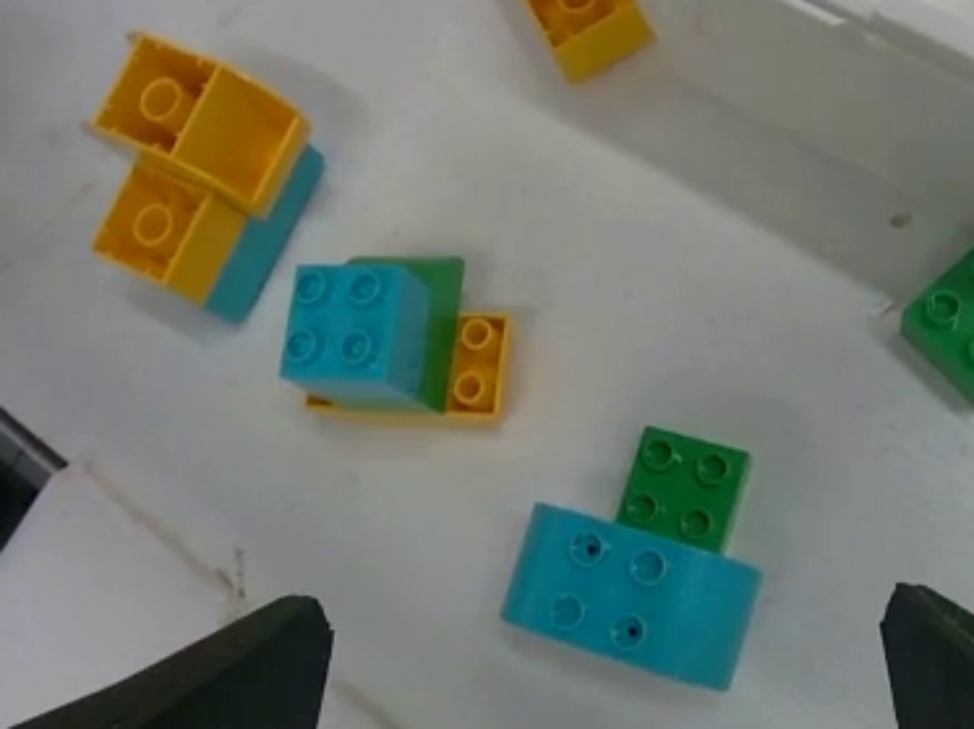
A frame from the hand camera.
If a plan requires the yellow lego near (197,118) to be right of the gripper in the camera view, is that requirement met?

No.

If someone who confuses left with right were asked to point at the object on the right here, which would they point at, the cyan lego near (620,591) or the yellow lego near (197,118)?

The yellow lego.

